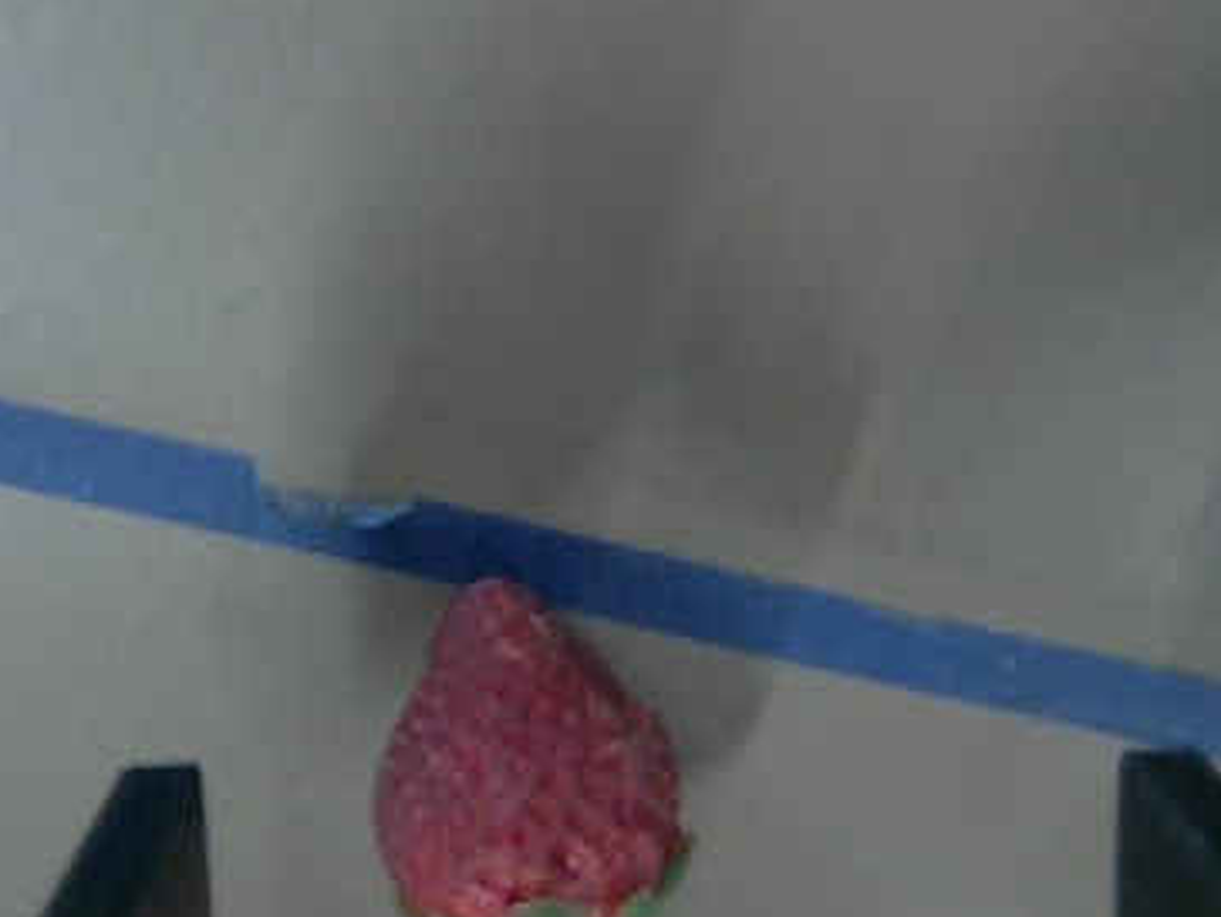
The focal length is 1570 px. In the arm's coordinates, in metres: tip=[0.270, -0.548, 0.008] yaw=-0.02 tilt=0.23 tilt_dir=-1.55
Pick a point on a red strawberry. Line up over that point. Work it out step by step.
Red strawberry: pixel (524, 804)
Where the gripper would land: (653, 801)
Offset right in the picture ≈ -0.013 m
Offset up in the picture ≈ 0.011 m
Picture right, in the arm's axes = (cos(yaw), sin(yaw)) = (cos(-0.02), sin(-0.02)) = (1.000, -0.020)
Picture up, in the arm's axes = (-sin(yaw), cos(yaw)) = (0.020, 1.000)
Move = offset right · picture right + offset up · picture up = -0.013 · (1.000, -0.020) + 0.011 · (0.020, 1.000) = (-0.013, 0.011) m
Target = tip + move = (0.270, -0.548) + (-0.013, 0.011) = (0.257, -0.537) m
Length of the move = √((-0.013)² + 0.011²) = 0.017 m
Already lined up (within 0.02 m)? 0.017 < 0.02, so yes
